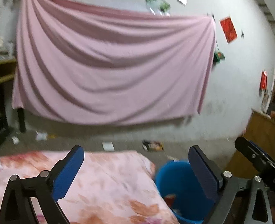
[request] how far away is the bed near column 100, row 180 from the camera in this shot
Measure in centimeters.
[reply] Depth: 26.1 centimeters.
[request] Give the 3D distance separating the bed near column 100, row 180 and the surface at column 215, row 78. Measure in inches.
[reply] They're about 60.8 inches apart.
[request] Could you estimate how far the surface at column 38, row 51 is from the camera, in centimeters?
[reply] 64.7 centimeters or so.
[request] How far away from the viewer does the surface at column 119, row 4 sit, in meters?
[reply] 0.760 meters from the camera.
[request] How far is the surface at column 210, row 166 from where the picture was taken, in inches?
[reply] Approximately 2.8 inches.
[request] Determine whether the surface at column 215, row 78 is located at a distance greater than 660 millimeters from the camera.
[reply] Yes
